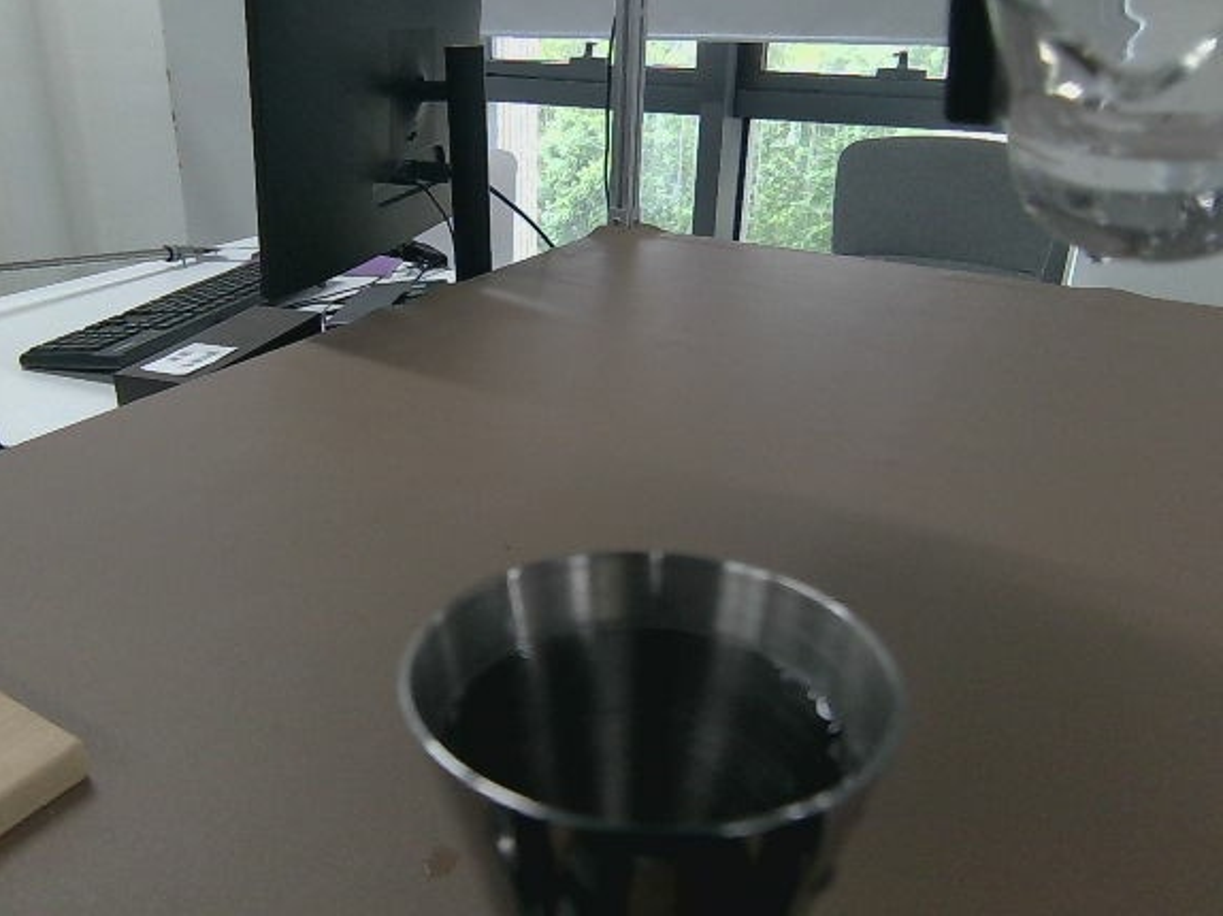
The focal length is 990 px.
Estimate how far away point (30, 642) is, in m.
0.45
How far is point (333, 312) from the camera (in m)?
1.11
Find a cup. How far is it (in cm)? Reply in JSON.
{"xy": [661, 733], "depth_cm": 11.2}
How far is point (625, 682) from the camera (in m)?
0.11
